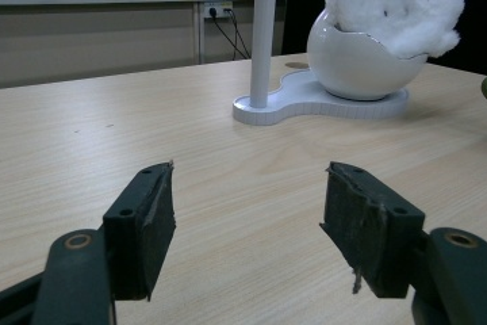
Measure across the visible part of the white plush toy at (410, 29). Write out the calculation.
Actual size: about 12.3 cm
Edges: (340, 29), (452, 29)
Apparent size = 452 - 340 = 112 px
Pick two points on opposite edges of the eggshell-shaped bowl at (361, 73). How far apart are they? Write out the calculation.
Actual size: about 11.8 cm
Edges: (308, 43), (403, 85)
Apparent size = sqrt((403 - 308)^2 + (85 - 43)^2) = 104 px
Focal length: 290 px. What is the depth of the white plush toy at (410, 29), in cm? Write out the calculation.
Depth = focal length * actual size / apparent size = 290 * 12.3 / 112 = 31.8 cm
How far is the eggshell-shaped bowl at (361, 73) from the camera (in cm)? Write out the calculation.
Depth = focal length * actual size / apparent size = 290 * 11.8 / 104 = 32.9 cm
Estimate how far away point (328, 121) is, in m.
0.336
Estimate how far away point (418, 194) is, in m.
0.222
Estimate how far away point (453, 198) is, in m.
0.218
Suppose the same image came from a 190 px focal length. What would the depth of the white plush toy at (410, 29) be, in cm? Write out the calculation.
Depth = focal length * actual size / apparent size = 190 * 12.3 / 112 = 20.9 cm
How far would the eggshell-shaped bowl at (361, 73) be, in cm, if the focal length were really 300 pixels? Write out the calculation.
Depth = focal length * actual size / apparent size = 300 * 11.8 / 104 = 34.0 cm
